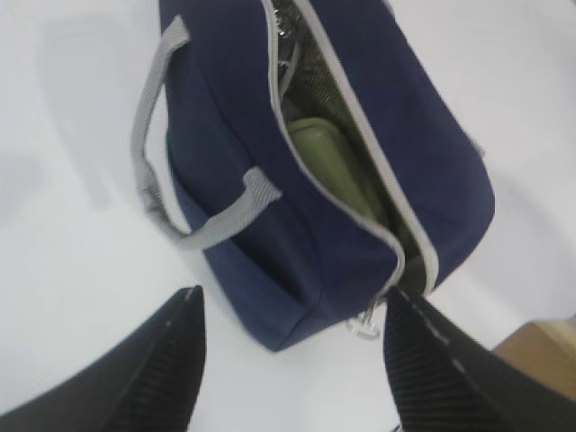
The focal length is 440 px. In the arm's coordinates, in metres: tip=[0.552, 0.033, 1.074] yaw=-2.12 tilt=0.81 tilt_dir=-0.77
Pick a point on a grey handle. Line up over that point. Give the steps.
Grey handle: at (261, 193)
Spot straight below the gripper: (215, 372)
Error right in the picture ≈ 0.001 m
Error up in the picture ≈ 0.073 m
Picture right, in the arm's axes = (cos(yaw), sin(yaw)) = (cos(-2.12), sin(-2.12)) = (-0.522, -0.853)
Picture up, in the arm's axes = (-sin(yaw), cos(yaw)) = (0.853, -0.522)
Move = error right * picture right + error up * picture up = 0.001 * (-0.522, -0.853) + 0.073 * (0.853, -0.522) = (0.062, -0.039) m
Target = tip + move = (0.552, 0.033) + (0.062, -0.039) = (0.614, -0.006) m
Length of the move = sqrt(0.062^2 + (-0.039)^2) = 0.073 m
Already lined up (within 0.02 m)? 0.073 >= 0.02, so no
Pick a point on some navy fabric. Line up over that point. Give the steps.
Navy fabric: at (302, 270)
Spot straight below the gripper: (215, 372)
Error right in the picture ≈ 0.032 m
Error up in the picture ≈ 0.045 m
Picture right, in the arm's axes = (cos(yaw), sin(yaw)) = (cos(-2.12), sin(-2.12)) = (-0.522, -0.853)
Picture up, in the arm's axes = (-sin(yaw), cos(yaw)) = (0.853, -0.522)
Move = error right * picture right + error up * picture up = 0.032 * (-0.522, -0.853) + 0.045 * (0.853, -0.522) = (0.022, -0.051) m
Target = tip + move = (0.552, 0.033) + (0.022, -0.051) = (0.574, -0.018) m
Length of the move = sqrt(0.022^2 + (-0.051)^2) = 0.056 m
Already lined up (within 0.02 m)? 0.056 >= 0.02, so no
